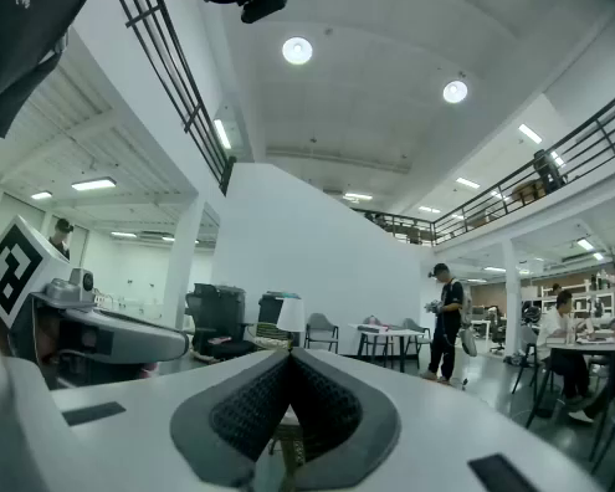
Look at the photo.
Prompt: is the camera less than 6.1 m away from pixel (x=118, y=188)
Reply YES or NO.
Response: YES

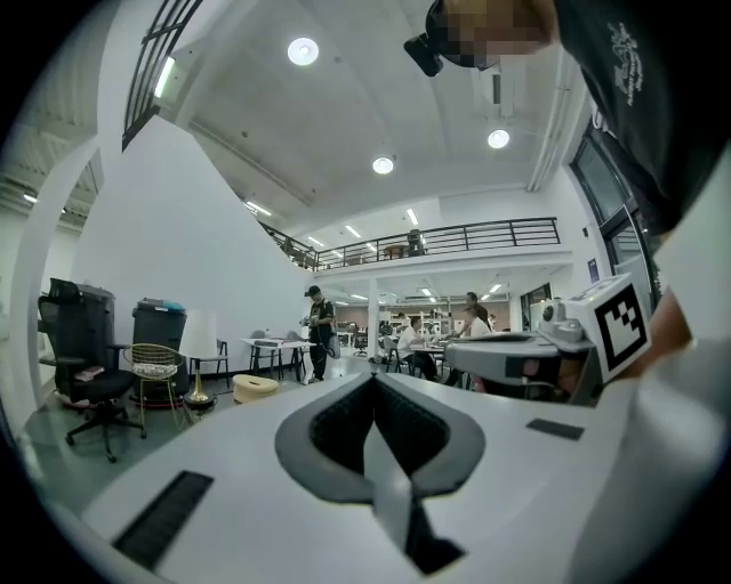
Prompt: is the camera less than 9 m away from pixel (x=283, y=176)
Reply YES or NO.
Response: YES

